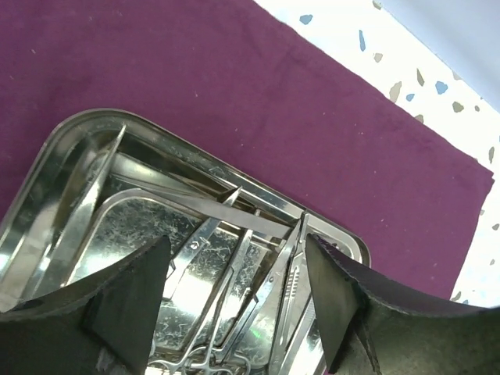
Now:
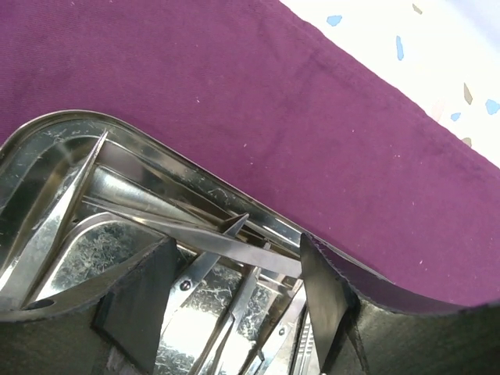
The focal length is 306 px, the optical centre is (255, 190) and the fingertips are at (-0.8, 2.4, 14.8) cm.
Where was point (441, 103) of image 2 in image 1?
[398, 86]
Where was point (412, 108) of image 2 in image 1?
[372, 93]
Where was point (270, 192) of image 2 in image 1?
[257, 167]
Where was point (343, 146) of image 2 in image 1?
[316, 127]
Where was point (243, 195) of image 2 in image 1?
[237, 171]
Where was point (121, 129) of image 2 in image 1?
[136, 122]
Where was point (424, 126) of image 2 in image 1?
[382, 107]
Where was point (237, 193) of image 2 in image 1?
[231, 170]
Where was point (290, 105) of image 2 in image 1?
[271, 95]
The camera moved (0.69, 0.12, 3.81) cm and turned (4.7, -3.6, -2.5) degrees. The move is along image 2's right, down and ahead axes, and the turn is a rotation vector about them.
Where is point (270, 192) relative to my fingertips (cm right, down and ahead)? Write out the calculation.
Same point in image 1: (257, 167)
Lens distortion: small
Corrected for the turn = (257, 167) rotated by (-4.7, 3.6, 2.5) degrees = (277, 193)
Shift in x = 277 − 270 = 7 px, too small to triangulate
Depth by eye ≈ 17.1 cm
Right of the camera = (x − centre x) × depth / focal length = (270 − 255) × 17.1 / 306 = 0.8 cm
Down from the camera = (y − centre y) × depth / focal length = (192 − 190) × 17.1 / 306 = 0.1 cm
From the fingertips = (right, down, depth) − fingertips = (0.8, 0.1, 17.1) − (-0.8, 2.4, 14.8) = (1.6, -2.3, 2.3) cm
Would the fingertips close on that exact spot? no
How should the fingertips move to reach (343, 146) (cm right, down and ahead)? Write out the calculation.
Same point in image 1: (316, 127)
Lens distortion: small
Corrected for the turn = (316, 127) rotated by (-4.7, 3.6, 2.5) degrees = (337, 155)
Shift in y = 155 − 146 = 9 px, too small to triangulate
Depth by eye ≈ 18.5 cm
Right of the camera = (x − centre x) × depth / focal length = (343 − 255) × 18.5 / 306 = 5.3 cm
Down from the camera = (y − centre y) × depth / focal length = (146 − 190) × 18.5 / 306 = -2.7 cm
From the fingertips = (right, down, depth) − fingertips = (5.3, -2.7, 18.5) − (-0.8, 2.4, 14.8) = (6.1, -5.1, 3.7) cm
Would the fingertips close on that exact spot? no
